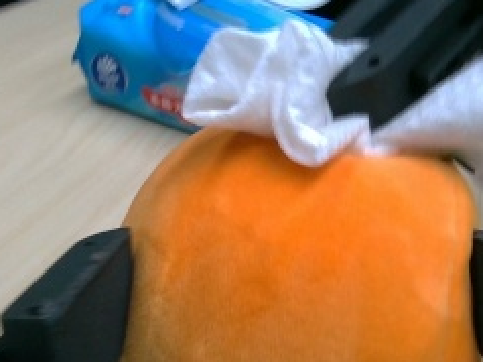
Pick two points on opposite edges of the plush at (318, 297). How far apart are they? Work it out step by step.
Real size ≈ 6.6 cm
Edges: (132, 297), (469, 297)
Apparent size = 469 − 132 = 337 px
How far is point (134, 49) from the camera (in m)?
0.290
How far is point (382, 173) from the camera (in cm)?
9.8
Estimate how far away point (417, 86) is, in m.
0.102
